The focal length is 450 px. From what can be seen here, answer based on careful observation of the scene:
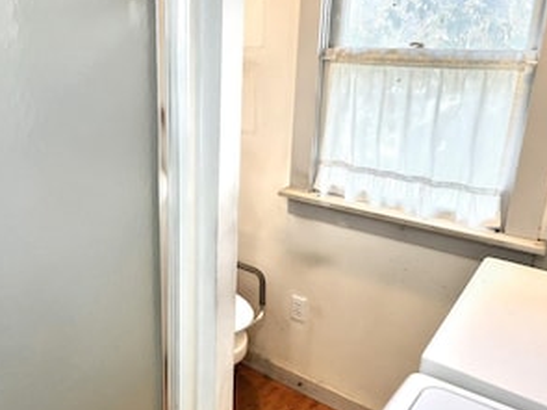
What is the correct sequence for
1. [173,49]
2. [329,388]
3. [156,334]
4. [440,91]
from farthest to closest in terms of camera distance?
[329,388]
[440,91]
[156,334]
[173,49]

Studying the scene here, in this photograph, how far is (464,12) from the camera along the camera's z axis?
5.13 feet

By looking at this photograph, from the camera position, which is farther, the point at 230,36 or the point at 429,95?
the point at 429,95

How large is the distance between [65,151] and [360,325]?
1446 millimetres

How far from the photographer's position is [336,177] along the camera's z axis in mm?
1882

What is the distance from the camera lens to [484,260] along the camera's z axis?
1567mm

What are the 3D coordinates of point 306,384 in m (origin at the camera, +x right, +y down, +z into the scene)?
(0.12, 0.80, 2.14)

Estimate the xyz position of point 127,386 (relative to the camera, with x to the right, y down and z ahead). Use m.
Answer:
(-0.40, 0.48, 1.18)

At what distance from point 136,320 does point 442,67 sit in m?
1.28

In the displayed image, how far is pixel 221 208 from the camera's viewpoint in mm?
1184

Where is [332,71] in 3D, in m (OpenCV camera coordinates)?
(0.21, -0.53, 1.79)

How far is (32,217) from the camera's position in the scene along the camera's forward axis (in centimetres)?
83

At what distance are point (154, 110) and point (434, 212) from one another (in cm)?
111

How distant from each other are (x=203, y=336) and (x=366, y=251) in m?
0.82

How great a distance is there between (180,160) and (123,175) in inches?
6.3

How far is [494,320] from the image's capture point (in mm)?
1240

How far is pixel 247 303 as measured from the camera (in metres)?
2.07

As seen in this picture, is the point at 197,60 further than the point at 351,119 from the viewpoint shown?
No

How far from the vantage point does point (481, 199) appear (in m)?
1.67

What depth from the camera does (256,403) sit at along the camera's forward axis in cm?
209

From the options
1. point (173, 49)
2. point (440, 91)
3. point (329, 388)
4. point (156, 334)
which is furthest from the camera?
point (329, 388)

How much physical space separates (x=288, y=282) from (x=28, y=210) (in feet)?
4.59
